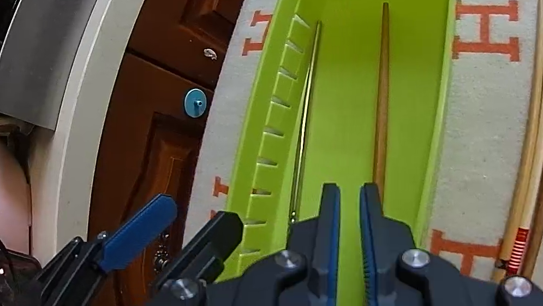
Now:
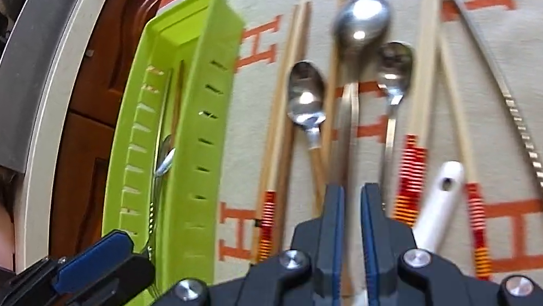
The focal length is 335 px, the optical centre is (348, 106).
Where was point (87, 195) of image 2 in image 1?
[137, 161]
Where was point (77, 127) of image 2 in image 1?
[132, 71]
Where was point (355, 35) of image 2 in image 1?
out of view
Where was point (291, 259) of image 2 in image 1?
on the gripper
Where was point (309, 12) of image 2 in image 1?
out of view
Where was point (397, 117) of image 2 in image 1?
out of view
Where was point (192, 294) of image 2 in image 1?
on the gripper
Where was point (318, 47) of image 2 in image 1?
out of view
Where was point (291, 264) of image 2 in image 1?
on the gripper
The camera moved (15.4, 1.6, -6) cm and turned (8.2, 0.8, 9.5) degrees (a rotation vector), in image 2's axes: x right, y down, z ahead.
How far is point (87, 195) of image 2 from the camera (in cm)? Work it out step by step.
Match in image 1: (137, 161)
Lens distortion: too large to triangulate
Depth ≈ 36.2 cm
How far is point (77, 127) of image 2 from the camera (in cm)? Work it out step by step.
Match in image 1: (132, 71)
Lens distortion: too large to triangulate
Depth ≈ 36.4 cm
